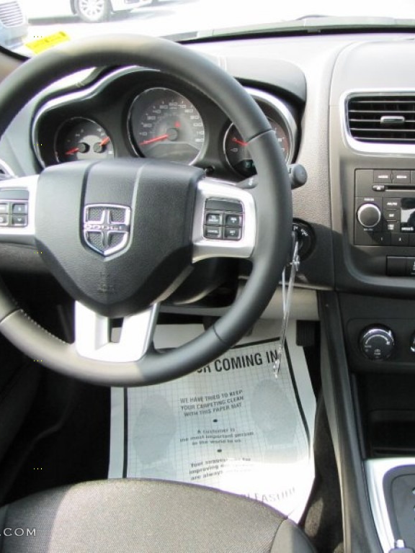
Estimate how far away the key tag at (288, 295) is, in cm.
120.5
